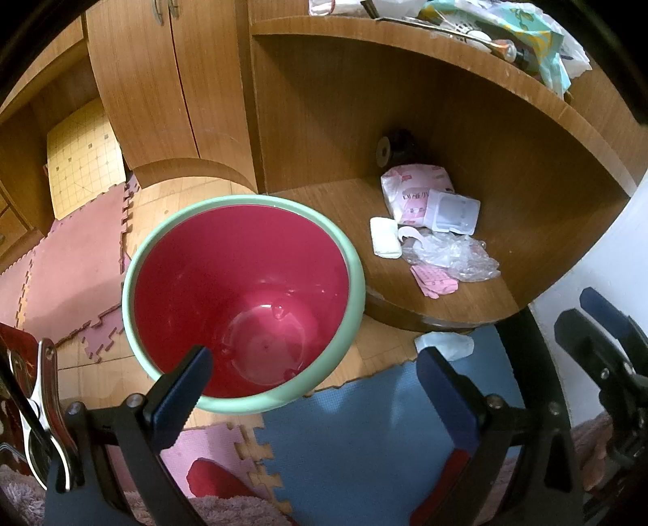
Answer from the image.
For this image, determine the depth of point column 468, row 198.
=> 38.2 centimetres
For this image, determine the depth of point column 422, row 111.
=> 34.9 centimetres
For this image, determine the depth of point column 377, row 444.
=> 33.2 centimetres
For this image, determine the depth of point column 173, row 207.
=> 60.5 centimetres
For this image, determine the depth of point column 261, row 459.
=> 31.8 centimetres
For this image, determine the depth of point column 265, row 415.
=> 35.6 centimetres
